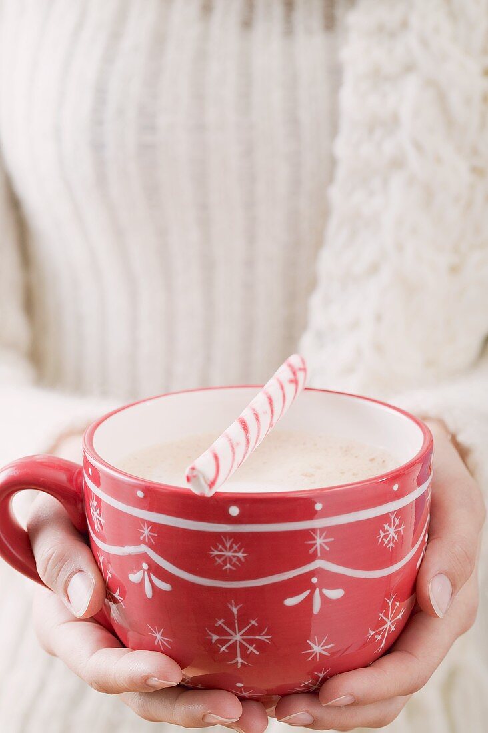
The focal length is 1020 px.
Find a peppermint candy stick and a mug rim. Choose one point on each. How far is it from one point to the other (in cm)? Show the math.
Peppermint candy stick: at (247, 429), depth ≈ 34.2 cm
Mug rim: at (253, 496), depth ≈ 31.3 cm
Gap in the image plane ≈ 1.9 cm
Depth gap = 34.2 − 31.3 = 2.9 cm
Total distance = √(gap in the image plane² + depth gap²) = √(1.9² + 2.9²) = 3.5 cm
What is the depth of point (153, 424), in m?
0.41
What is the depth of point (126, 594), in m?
0.34
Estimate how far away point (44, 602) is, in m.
0.43
